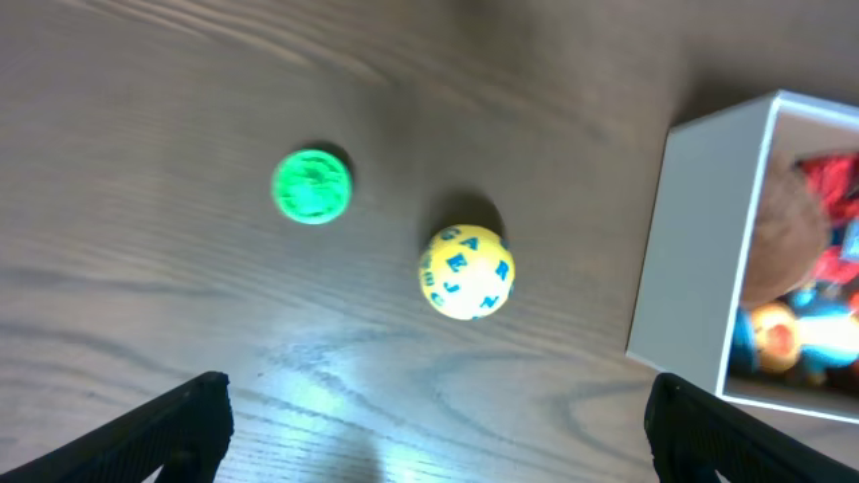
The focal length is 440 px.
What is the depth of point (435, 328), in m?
0.341
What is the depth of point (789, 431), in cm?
37.6
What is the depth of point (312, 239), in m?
0.330
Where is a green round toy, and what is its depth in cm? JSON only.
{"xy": [312, 180], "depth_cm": 30.6}
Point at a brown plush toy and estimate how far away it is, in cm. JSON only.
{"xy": [792, 235], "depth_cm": 27.8}
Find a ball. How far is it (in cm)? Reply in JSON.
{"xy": [466, 273], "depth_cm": 27.8}
